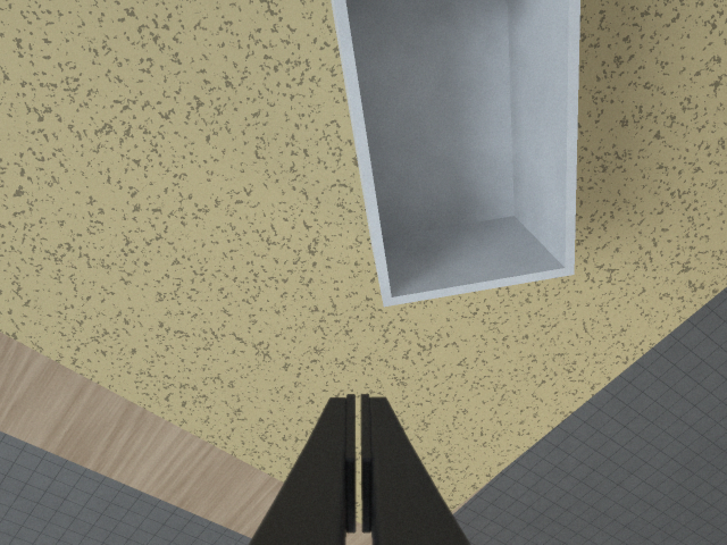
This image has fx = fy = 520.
Q1. I'd like the distance from the camera to the bin at column 464, row 139.
A1. 28.8 cm

Q2. Length of the straight line joining the bin at column 464, row 139 and the surface at column 370, row 176?
A2. 9.4 cm

Q3. For this image, is the camera closer to the surface at column 668, row 390 or not, when compared with the surface at column 442, row 190? Answer yes or no.
A3. no

Q4. how far away is the surface at column 239, row 154 from the camera in this shot
A4. 28.8 cm

Q5. Determine whether the surface at column 0, row 351 or the surface at column 287, row 517 is closer to the camera.
A5. the surface at column 287, row 517

